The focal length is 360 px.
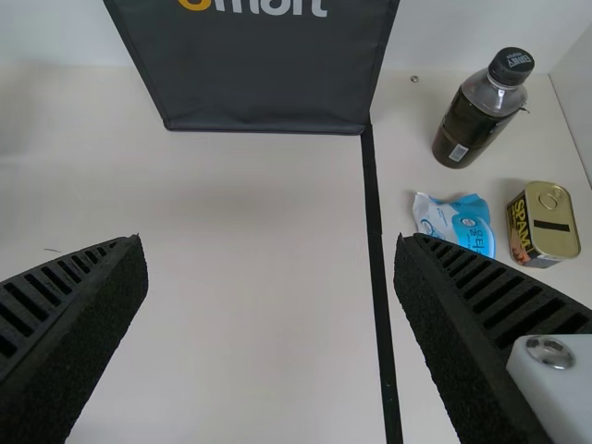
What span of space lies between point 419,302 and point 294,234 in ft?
1.233

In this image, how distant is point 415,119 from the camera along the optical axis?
55.0 centimetres

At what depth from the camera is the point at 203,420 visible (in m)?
0.379

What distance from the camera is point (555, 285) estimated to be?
1.465 feet

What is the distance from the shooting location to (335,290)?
43.9 centimetres

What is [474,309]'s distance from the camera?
0.079 metres

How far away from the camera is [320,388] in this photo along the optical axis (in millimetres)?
393

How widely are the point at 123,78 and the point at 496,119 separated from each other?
1.783 feet

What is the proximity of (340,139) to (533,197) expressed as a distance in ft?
0.853

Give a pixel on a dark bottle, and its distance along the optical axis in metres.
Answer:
(476, 111), 0.414 metres

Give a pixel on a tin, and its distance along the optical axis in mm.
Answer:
(543, 226), 427 mm

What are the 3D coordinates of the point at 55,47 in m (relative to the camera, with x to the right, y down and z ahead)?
(-0.374, -0.270, 0.557)

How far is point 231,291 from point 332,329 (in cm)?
12.7

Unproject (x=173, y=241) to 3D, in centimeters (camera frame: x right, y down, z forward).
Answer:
(-15.7, 2.6, 46.2)

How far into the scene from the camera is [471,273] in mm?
90

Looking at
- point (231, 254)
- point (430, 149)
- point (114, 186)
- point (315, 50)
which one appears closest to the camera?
point (315, 50)

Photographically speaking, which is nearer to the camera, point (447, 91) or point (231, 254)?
point (231, 254)

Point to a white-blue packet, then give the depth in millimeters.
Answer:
[457,222], 412 millimeters

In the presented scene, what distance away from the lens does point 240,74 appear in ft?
1.462

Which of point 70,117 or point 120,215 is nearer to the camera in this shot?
point 120,215
